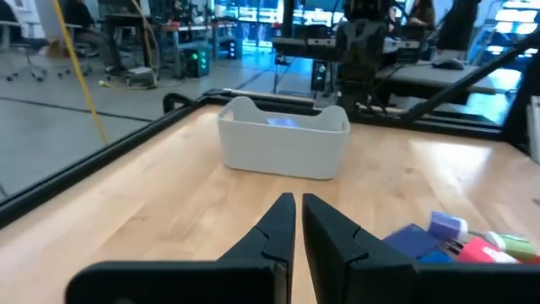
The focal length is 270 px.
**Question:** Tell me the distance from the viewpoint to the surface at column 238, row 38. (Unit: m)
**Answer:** Looks like 4.528 m.

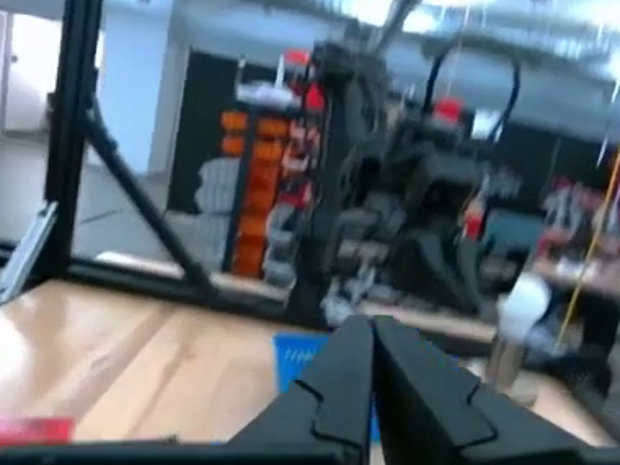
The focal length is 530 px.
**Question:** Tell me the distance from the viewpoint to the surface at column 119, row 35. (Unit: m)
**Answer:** Looks like 4.503 m.

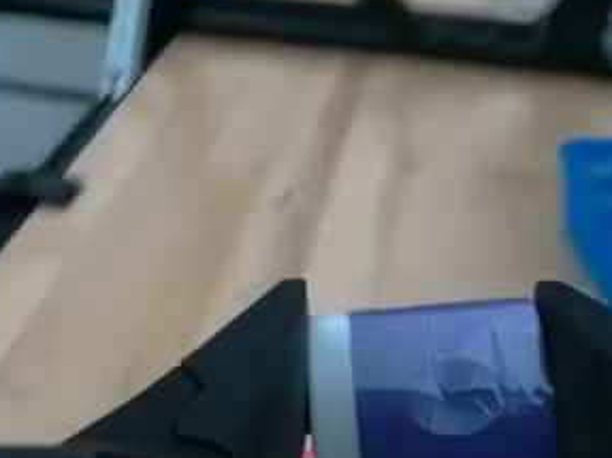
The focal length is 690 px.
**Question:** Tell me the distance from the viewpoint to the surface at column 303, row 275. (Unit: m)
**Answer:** Looks like 0.407 m.

